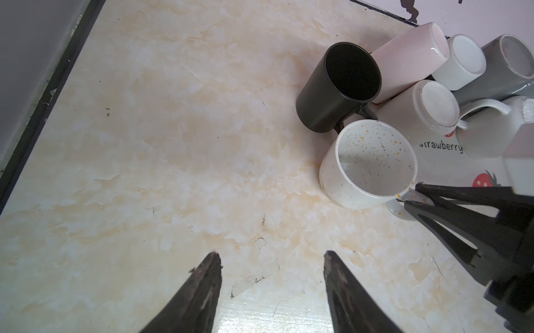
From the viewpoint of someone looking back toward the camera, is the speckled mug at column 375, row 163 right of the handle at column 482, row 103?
yes
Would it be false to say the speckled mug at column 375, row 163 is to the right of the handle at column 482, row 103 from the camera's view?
yes
